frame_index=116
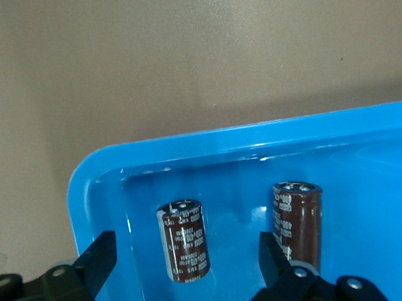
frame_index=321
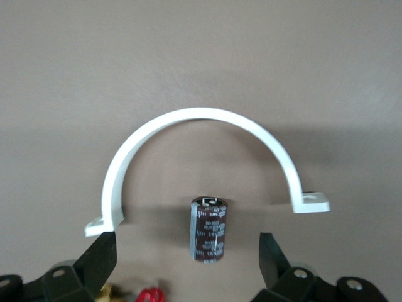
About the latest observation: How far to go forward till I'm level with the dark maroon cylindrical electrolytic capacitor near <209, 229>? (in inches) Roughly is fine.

1 in

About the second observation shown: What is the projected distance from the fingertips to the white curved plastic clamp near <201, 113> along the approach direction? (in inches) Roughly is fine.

1 in

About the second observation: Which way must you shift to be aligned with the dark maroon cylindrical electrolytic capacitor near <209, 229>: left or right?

Right

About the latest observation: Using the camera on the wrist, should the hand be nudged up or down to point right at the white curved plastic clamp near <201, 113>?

Up

